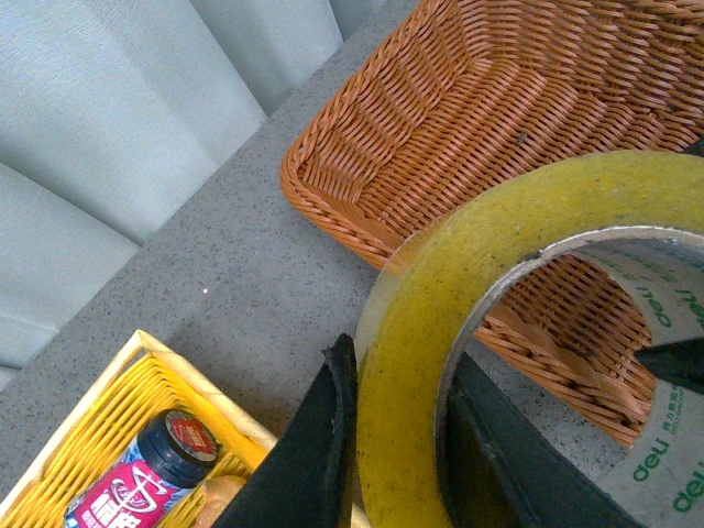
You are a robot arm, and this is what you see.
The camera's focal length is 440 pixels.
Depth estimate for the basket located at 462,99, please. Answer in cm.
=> ~34.3 cm
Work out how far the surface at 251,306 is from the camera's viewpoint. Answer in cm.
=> ~33.3 cm
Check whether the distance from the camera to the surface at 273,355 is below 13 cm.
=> Nope
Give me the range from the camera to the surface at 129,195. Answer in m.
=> ~0.359 m
